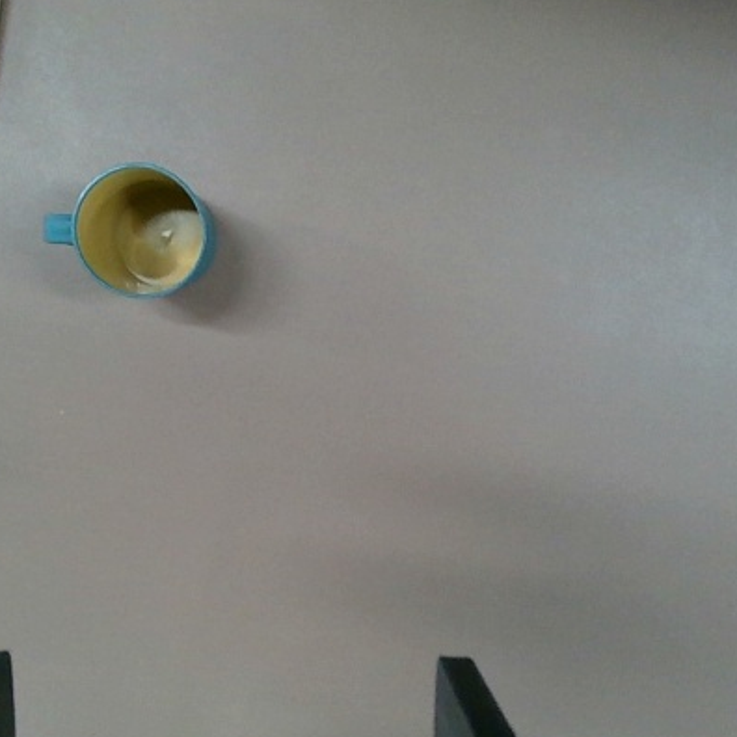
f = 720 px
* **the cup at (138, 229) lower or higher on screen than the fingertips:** Higher
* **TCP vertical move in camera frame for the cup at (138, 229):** Up
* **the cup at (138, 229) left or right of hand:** Left
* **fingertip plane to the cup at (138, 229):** 390 millimeters
